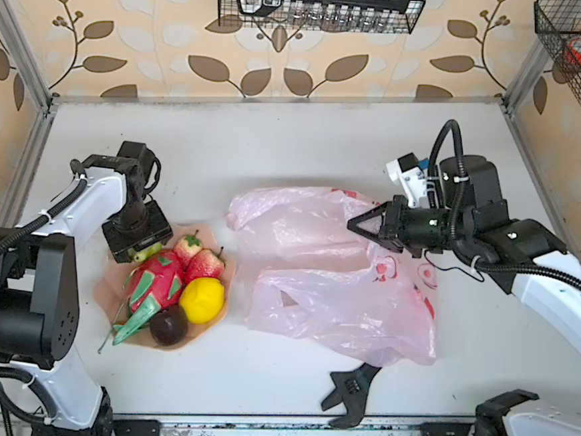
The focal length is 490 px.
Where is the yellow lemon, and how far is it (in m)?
(202, 300), 0.826 m
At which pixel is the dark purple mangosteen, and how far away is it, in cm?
(168, 325), 78.4 cm
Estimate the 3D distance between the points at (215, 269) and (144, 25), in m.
0.57
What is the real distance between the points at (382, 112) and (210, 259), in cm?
61.2
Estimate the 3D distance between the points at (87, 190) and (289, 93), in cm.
74.3
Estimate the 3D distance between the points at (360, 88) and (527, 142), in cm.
42.1
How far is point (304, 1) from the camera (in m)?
0.88
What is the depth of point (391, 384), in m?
0.82
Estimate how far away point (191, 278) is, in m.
0.87
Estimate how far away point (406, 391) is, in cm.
80.6
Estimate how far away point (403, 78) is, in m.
1.21
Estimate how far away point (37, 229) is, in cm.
51.9
